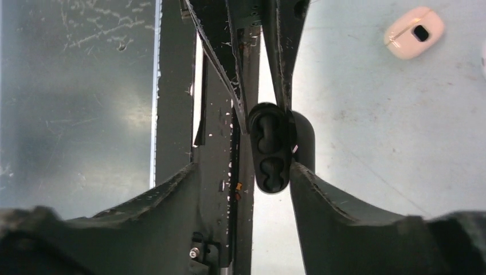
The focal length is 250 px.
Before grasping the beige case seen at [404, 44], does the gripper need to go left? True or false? False.
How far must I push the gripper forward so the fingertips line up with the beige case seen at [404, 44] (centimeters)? The fingertips would draw level with the beige case seen at [404, 44] after a forward move of 16.7 centimeters.
